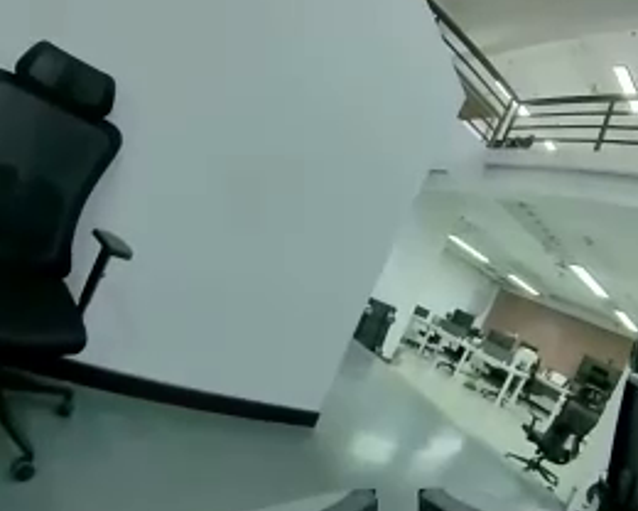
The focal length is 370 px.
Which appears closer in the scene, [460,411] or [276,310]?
[276,310]

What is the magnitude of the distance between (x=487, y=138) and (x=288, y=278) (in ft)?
12.617

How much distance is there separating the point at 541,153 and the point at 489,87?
45.48 inches

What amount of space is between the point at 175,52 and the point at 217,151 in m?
0.426

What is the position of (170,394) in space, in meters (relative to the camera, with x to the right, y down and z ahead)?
(-0.730, 0.642, 1.682)

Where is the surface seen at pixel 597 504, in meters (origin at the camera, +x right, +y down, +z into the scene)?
(0.767, 0.693, 0.705)

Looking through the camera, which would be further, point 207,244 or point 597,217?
point 597,217

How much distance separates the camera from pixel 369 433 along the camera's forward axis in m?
2.356

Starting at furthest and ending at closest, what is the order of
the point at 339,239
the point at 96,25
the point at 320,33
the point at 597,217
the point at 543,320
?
the point at 543,320 > the point at 597,217 > the point at 339,239 > the point at 320,33 > the point at 96,25

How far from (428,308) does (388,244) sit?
352.4cm

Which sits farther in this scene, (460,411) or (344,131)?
(460,411)

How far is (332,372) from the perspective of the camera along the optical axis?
2061mm

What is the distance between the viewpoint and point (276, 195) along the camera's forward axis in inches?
67.65

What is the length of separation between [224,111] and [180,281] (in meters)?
0.737

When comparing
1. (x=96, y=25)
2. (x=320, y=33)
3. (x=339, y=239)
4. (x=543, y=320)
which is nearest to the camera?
(x=96, y=25)

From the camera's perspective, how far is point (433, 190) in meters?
4.888

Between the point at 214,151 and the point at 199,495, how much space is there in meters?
1.339

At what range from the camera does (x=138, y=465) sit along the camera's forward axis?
3.885 ft

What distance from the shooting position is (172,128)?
147.7 cm

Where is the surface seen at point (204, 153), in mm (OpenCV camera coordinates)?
(-477, -426, 1554)

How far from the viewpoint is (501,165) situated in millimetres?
4121

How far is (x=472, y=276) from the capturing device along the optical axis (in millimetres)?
5222

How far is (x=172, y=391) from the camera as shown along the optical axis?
1687mm
